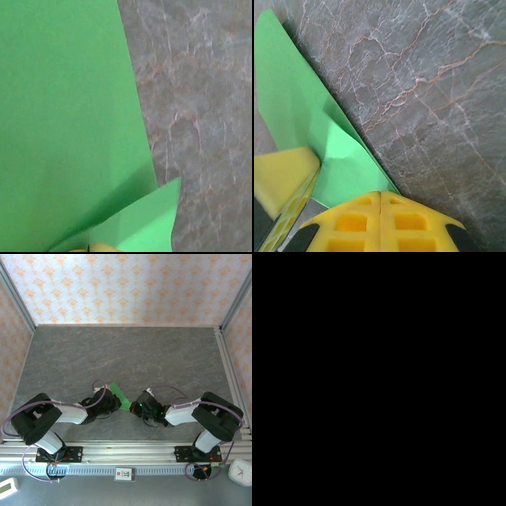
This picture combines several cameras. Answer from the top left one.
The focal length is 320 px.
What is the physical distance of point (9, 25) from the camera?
78 mm

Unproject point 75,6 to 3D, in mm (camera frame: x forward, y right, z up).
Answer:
(93, -15, 34)

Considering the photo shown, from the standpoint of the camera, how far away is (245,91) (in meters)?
0.182

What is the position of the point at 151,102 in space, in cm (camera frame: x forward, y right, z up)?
(12.0, 0.9, 0.8)

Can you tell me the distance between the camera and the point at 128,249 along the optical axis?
10.7cm

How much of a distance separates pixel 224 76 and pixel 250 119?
0.039 m

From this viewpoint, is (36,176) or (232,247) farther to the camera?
(232,247)

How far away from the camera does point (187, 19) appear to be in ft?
0.451

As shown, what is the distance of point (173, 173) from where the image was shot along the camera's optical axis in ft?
0.435

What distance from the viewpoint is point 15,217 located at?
79mm

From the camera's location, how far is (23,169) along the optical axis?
0.266ft

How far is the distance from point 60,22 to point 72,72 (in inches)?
0.55

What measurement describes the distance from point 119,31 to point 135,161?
1.75 inches

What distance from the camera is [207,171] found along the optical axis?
0.502 ft

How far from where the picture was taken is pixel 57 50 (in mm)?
89

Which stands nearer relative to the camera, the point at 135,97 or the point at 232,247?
the point at 135,97

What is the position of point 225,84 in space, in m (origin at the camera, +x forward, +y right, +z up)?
(0.164, 0.048, 0.020)

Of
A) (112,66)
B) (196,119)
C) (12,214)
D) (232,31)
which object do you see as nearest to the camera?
(12,214)

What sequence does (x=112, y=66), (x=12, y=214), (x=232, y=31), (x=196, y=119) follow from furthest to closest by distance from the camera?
(x=232, y=31) > (x=196, y=119) > (x=112, y=66) > (x=12, y=214)

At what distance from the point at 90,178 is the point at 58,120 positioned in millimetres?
22

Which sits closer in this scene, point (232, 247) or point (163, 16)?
point (163, 16)

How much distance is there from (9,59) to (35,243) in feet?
0.161

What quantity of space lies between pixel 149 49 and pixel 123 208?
0.187 feet
